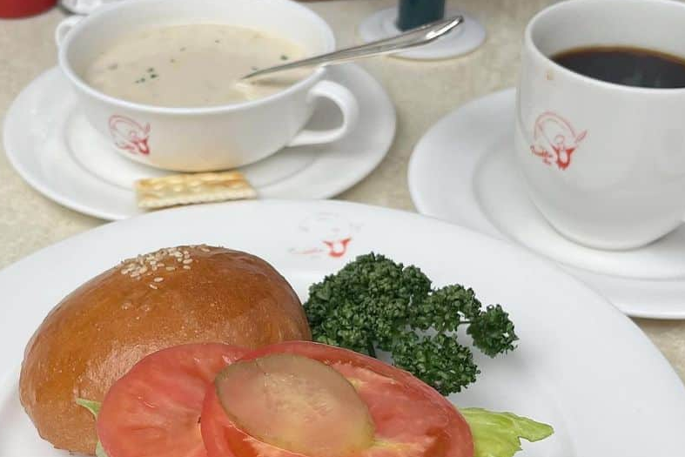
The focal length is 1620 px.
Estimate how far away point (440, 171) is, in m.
0.72
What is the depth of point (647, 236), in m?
0.67
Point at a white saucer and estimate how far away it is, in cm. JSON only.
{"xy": [115, 176], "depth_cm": 73.8}
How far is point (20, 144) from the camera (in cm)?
75.9
